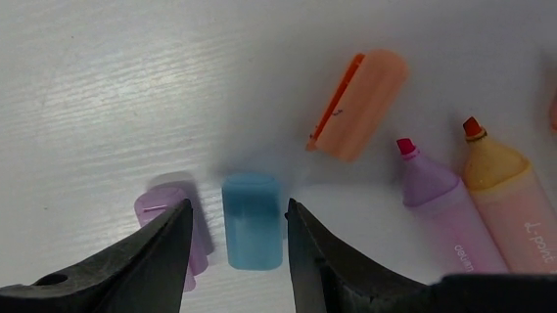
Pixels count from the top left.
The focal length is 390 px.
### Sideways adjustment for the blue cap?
0.2 in right.

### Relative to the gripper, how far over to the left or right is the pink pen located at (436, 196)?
3.0 in right.

